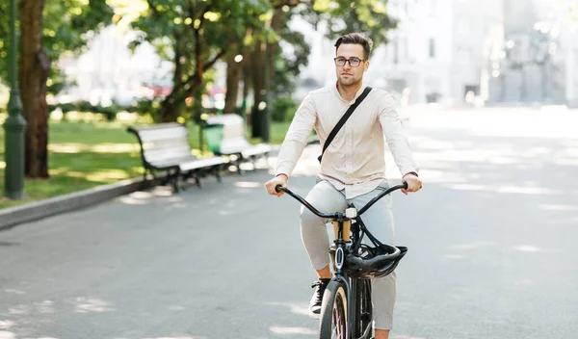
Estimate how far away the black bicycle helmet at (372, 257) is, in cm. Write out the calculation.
Edge pixels: (352, 224), (403, 256)
Physical size ≈ 28.1 cm
Size in the image = √((403 − 352)² + (256 − 224)²) = 60 px
Focal length ≈ 1120 px
Distance from the camera = focal length × physical size / size in the image = 1120 × 28.1 / 60 = 524.5 cm
